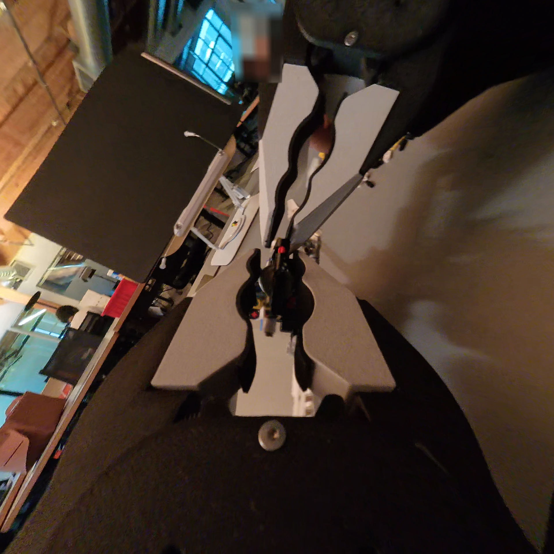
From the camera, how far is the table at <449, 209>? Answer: 19.7 cm
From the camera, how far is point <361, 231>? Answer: 26.7 cm
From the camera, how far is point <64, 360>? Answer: 203.8 cm
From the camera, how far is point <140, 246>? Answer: 47.6 cm
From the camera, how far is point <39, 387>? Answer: 460.5 cm
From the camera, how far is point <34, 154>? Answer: 453.3 cm
